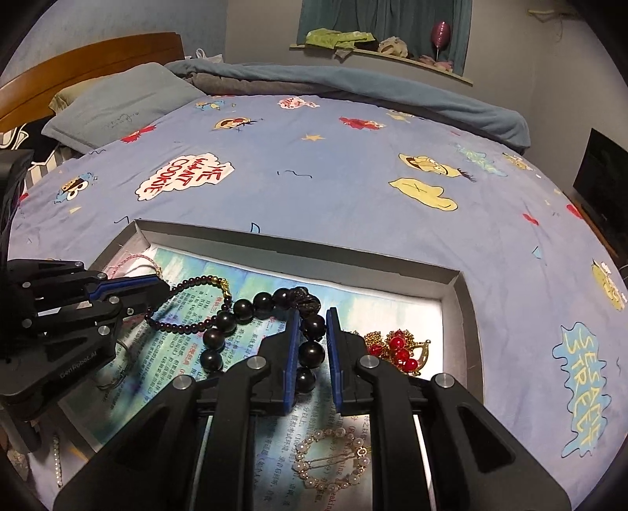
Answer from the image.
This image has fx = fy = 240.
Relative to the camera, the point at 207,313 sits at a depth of 16.1 cm.
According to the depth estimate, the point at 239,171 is 33.1 cm from the camera.
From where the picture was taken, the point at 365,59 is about 148.6 cm away.
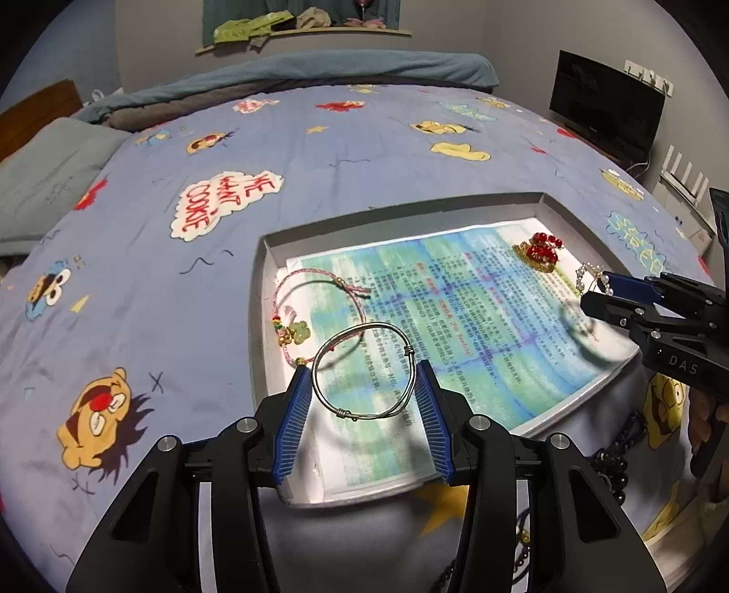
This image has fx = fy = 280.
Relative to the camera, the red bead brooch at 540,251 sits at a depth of 22.0 cm.
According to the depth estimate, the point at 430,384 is 9.8 cm from the camera.
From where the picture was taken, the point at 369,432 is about 14.3 cm away.
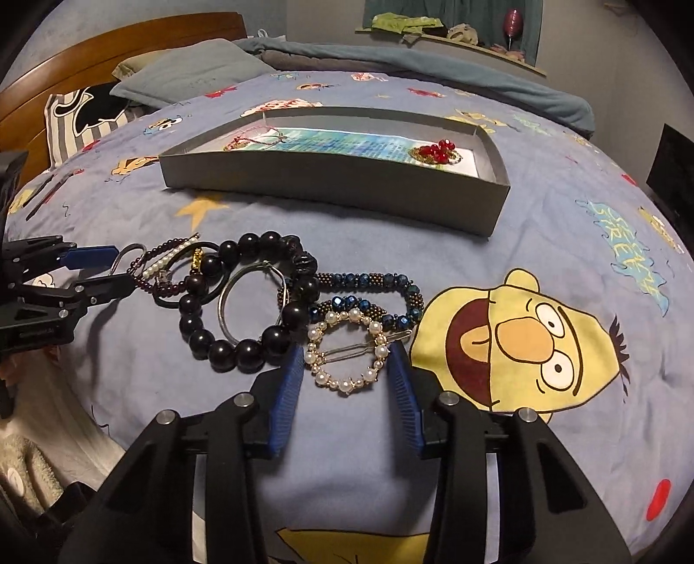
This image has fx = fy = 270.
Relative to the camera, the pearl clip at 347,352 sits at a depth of 12.0 cm.
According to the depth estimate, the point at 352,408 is 10.4 cm from the camera.
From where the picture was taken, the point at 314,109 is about 29.3 cm away.
